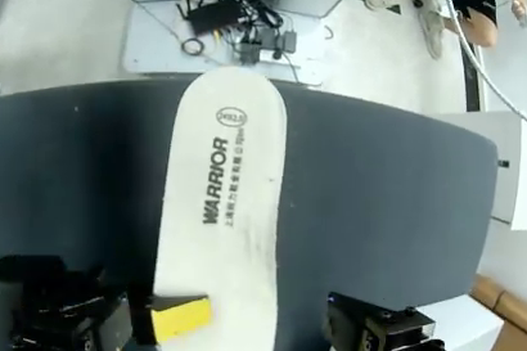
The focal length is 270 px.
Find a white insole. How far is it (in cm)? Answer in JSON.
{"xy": [225, 167], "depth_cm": 15.6}
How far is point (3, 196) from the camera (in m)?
0.347
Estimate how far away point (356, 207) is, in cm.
37.4
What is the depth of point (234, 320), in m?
0.171
